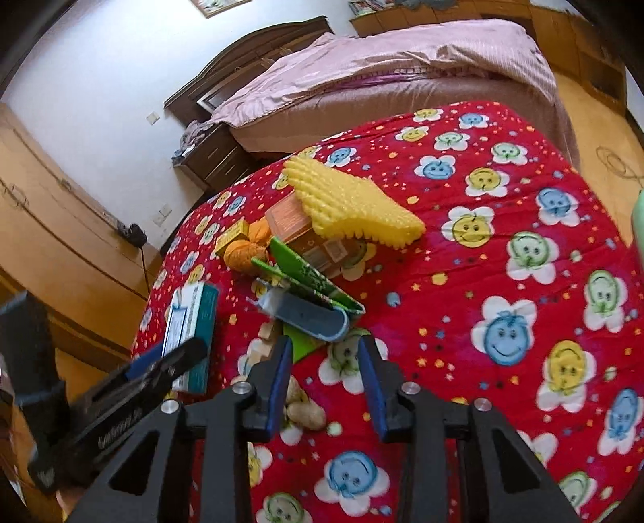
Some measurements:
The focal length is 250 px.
Q1. What's the range from the camera to pixel (346, 103)?
(A) 63.5 inches (B) 30.3 inches
A1. (B)

Q2. Where along the depth axis is pixel (455, 259), counting from the camera?
(A) 3.4 inches (B) 2.2 inches (C) 5.3 inches
A2. (C)

Q3. distance from camera to pixel (219, 154)?
(A) 28.5 inches (B) 19.7 inches (C) 59.3 inches (D) 41.1 inches
A3. (C)

Q4. How far away from the viewer does pixel (521, 218) sit?
(A) 9.7 inches (B) 4.7 inches
A4. (B)

Q5. Could you check if pixel (413, 235) is closer to the camera than 4.6 inches?
(A) Yes (B) No
A5. (B)

Q6. Pixel (204, 178) and pixel (374, 143): which of them is farther from the lens?
(A) pixel (374, 143) (B) pixel (204, 178)
A6. (B)

